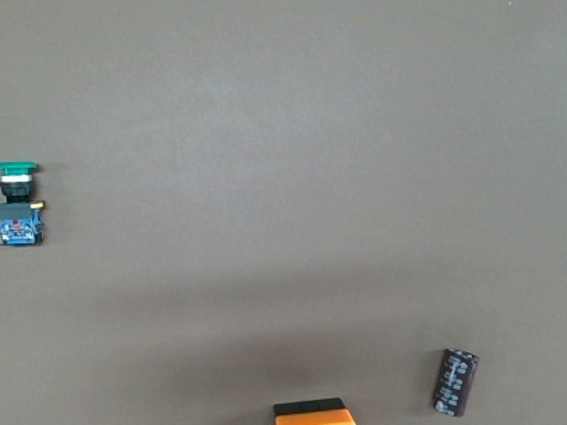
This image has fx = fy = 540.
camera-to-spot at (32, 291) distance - 0.516 m
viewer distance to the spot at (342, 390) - 0.552 m
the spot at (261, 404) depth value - 0.544 m
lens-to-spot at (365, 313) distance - 0.551 m
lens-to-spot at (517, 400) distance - 0.571 m
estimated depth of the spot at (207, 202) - 0.530 m
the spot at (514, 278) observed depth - 0.565 m
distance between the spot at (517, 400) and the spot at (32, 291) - 0.510 m
